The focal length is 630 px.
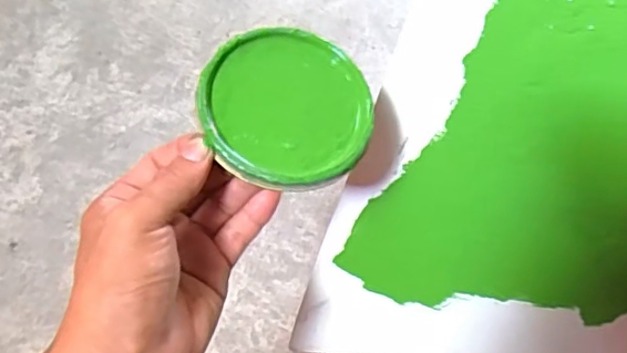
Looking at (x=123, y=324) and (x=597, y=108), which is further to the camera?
(x=597, y=108)

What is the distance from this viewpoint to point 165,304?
11.48 inches

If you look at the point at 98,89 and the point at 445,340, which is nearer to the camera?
the point at 445,340

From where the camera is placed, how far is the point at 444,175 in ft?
1.332

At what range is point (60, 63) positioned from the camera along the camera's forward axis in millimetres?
765

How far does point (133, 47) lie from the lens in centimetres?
77.2

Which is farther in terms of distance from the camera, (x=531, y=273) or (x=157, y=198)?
(x=531, y=273)

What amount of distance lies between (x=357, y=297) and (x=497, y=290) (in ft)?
0.326

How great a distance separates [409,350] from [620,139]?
0.208m

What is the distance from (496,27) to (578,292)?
0.179 metres

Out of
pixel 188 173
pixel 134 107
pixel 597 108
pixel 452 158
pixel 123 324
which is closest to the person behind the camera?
pixel 123 324

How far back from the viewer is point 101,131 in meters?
0.726

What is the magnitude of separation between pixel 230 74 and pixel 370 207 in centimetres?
14.4

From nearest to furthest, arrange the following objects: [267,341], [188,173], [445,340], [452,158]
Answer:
[188,173] → [452,158] → [445,340] → [267,341]

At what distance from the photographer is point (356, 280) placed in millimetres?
459

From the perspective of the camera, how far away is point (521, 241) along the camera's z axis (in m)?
0.407

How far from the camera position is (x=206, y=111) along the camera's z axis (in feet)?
1.080

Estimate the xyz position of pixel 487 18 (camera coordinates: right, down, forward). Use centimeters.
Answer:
(10.0, -9.1, 36.4)

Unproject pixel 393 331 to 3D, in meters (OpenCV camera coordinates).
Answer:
(0.058, 0.113, 0.464)

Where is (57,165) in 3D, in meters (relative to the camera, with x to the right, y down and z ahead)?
(-0.288, -0.012, 0.710)

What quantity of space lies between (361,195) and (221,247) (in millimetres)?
123

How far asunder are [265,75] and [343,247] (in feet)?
0.517

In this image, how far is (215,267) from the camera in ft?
1.122
